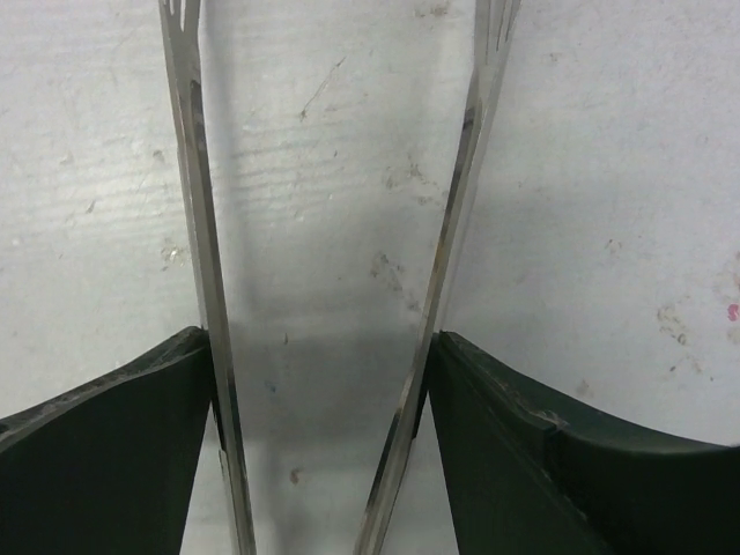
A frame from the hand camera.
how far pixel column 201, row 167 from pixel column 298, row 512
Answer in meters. About 0.115 m.
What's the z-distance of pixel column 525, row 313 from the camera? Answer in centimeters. About 16.2 cm.
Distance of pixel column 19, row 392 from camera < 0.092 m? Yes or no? No.
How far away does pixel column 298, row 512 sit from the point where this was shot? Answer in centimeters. About 16.2 cm.
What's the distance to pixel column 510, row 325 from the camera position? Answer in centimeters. About 16.2 cm.
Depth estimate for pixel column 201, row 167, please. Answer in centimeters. About 14.9 cm.
